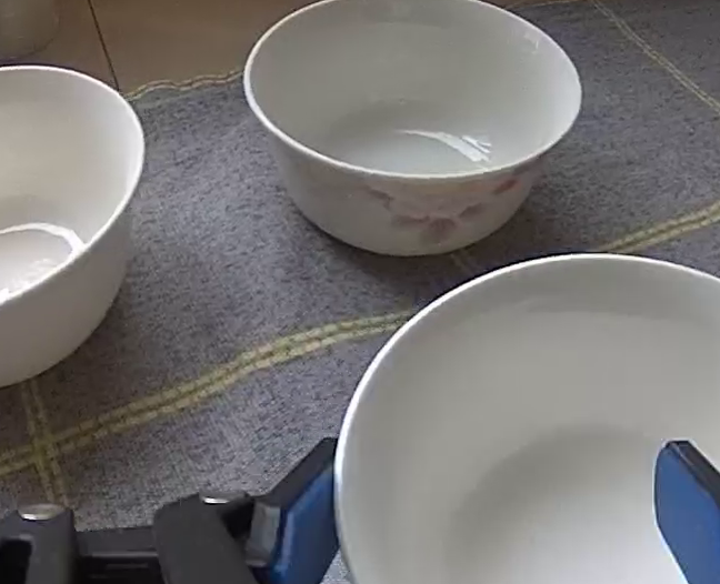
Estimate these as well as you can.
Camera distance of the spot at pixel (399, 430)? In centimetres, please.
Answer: 15.4
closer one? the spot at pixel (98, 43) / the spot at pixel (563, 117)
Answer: spot at pixel (563, 117)
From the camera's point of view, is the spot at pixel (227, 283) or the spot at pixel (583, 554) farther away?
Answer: spot at pixel (227, 283)
